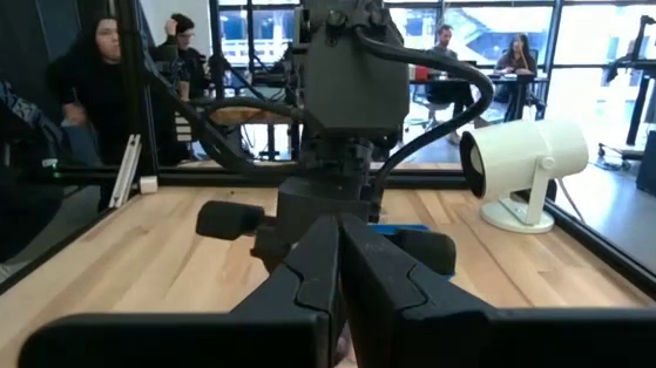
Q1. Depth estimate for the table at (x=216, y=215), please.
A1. 28.3 centimetres

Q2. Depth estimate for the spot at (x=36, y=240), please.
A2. 58.2 centimetres

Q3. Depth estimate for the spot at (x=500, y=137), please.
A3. 56.4 centimetres

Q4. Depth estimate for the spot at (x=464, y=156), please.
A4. 63.9 centimetres

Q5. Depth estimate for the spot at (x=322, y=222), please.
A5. 9.9 centimetres

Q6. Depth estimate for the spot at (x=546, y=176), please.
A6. 55.4 centimetres

